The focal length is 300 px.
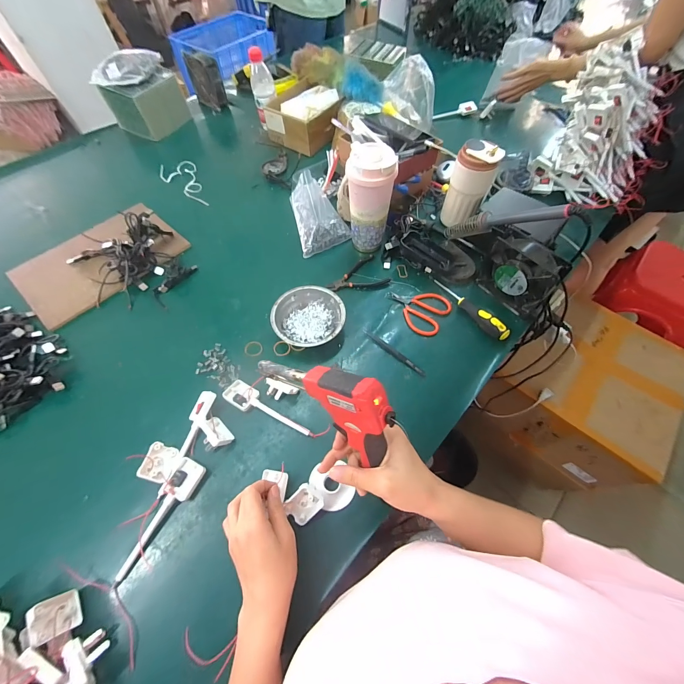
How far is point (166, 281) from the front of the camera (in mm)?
593

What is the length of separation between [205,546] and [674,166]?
121.6cm

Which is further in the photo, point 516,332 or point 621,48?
point 621,48

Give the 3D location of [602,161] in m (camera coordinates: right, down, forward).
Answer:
(0.584, -0.403, 0.669)

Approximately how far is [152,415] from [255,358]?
181mm

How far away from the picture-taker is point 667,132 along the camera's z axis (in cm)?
68.6

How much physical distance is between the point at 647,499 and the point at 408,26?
198.8cm

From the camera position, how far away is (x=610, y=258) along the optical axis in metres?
0.922

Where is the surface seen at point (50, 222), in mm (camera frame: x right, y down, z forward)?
(-683, -279, 700)

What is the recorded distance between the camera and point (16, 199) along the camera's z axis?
0.715 meters

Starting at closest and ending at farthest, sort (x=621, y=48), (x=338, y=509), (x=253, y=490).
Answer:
(x=253, y=490) < (x=338, y=509) < (x=621, y=48)

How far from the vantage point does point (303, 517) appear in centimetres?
39.6

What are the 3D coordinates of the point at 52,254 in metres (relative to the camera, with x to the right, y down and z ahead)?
(-0.604, -0.183, 0.622)

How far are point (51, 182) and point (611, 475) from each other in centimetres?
161.9

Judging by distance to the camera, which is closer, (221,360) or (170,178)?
(221,360)

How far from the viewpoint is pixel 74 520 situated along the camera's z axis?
0.400 m

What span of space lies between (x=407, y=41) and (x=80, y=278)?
1.457 m

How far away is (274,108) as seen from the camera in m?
0.790

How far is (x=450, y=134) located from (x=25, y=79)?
1.975 metres

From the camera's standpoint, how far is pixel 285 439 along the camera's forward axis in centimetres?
45.6

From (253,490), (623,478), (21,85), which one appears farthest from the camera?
(21,85)

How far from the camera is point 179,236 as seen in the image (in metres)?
0.668

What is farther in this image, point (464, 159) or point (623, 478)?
point (623, 478)
